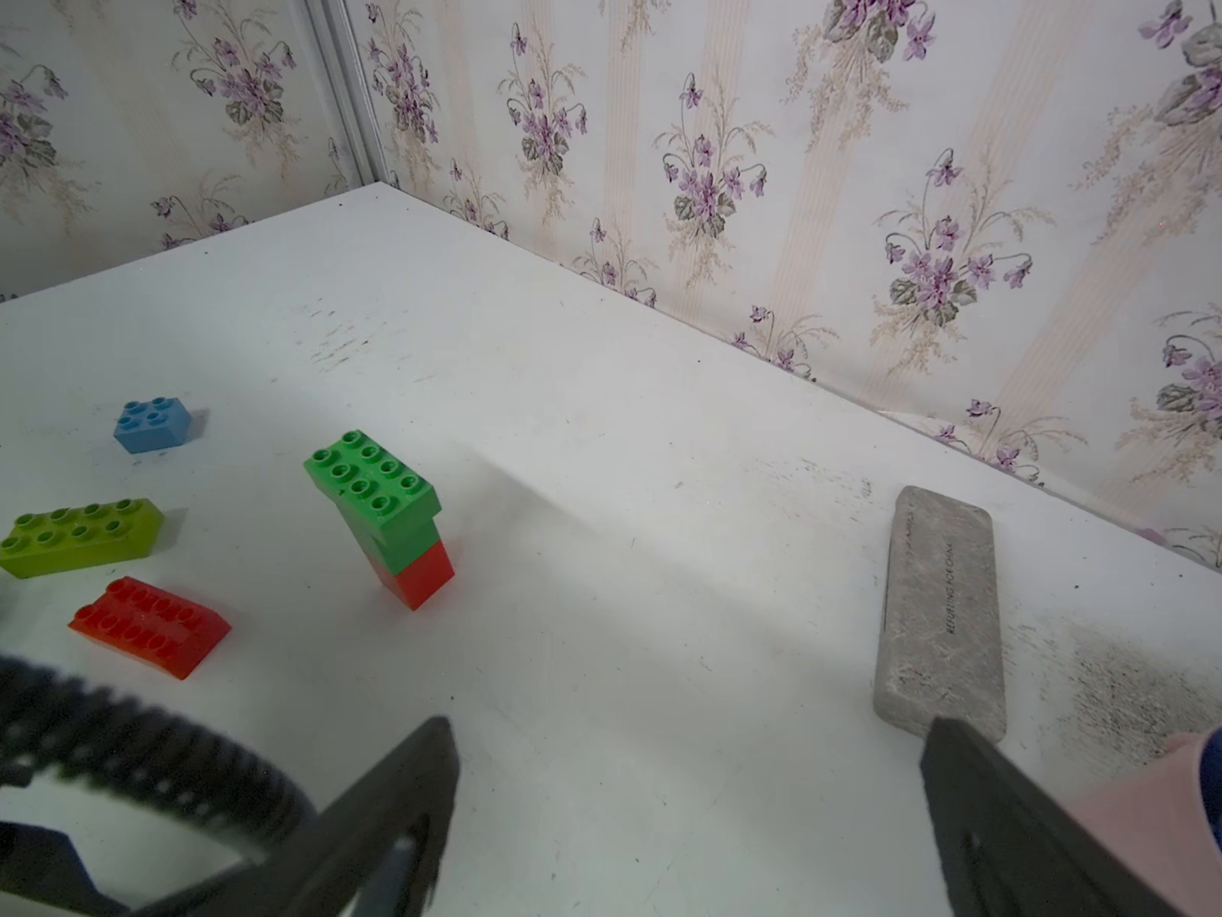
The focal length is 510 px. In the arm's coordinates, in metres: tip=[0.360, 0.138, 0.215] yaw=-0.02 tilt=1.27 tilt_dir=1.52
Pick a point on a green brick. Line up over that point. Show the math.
Green brick: at (373, 480)
Going straight down, the gripper lands at: (639, 914)
Offset right in the image ≈ -0.155 m
Offset up in the image ≈ 0.150 m
Image right, in the arm's axes = (cos(yaw), sin(yaw)) = (cos(-0.02), sin(-0.02)) = (1.000, -0.020)
Image up, in the arm's axes = (-sin(yaw), cos(yaw)) = (0.020, 1.000)
Move = offset right × image right + offset up × image up = -0.155 × (1.000, -0.020) + 0.150 × (0.020, 1.000) = (-0.152, 0.153) m
New position = tip + move = (0.360, 0.138) + (-0.152, 0.153) = (0.208, 0.291) m
Length of the move = √((-0.152)² + 0.153²) = 0.216 m
Lined up before the move (within 0.02 m)? 0.216 ≥ 0.02, so no
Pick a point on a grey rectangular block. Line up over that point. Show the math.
Grey rectangular block: at (940, 612)
Going straight down, the gripper lands at: (639, 914)
Offset right in the image ≈ 0.177 m
Offset up in the image ≈ 0.137 m
Image right, in the arm's axes = (cos(yaw), sin(yaw)) = (cos(-0.02), sin(-0.02)) = (1.000, -0.020)
Image up, in the arm's axes = (-sin(yaw), cos(yaw)) = (0.020, 1.000)
Move = offset right × image right + offset up × image up = 0.177 × (1.000, -0.020) + 0.137 × (0.020, 1.000) = (0.180, 0.133) m
New position = tip + move = (0.360, 0.138) + (0.180, 0.133) = (0.540, 0.271) m
Length of the move = √(0.180² + 0.133²) = 0.224 m
Lined up before the move (within 0.02 m)? 0.224 ≥ 0.02, so no
